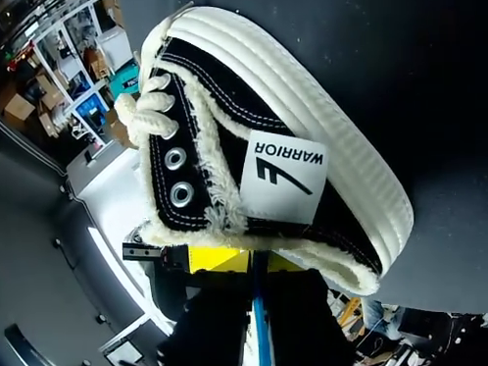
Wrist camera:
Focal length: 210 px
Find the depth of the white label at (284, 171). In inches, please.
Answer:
About 3.3 in from the camera.
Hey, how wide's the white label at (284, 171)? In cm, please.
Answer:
Something like 3.3 cm.
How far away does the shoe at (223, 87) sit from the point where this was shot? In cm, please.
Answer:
Approximately 9.6 cm.
